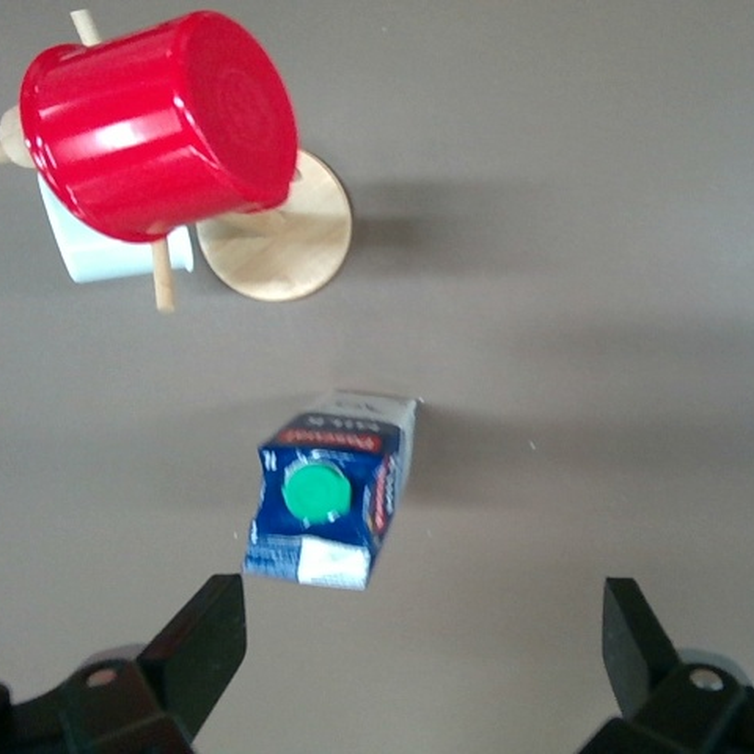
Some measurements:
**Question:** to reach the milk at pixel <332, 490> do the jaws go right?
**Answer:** No

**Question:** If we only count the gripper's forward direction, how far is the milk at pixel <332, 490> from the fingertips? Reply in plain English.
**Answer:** Roughly 16 cm ahead of the tips.

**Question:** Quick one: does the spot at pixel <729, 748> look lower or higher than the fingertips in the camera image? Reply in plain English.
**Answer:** In the camera image, the spot at pixel <729, 748> appears lower than the fingertips.

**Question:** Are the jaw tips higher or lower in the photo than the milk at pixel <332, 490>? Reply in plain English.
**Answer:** The jaw tips are lower in the photo.

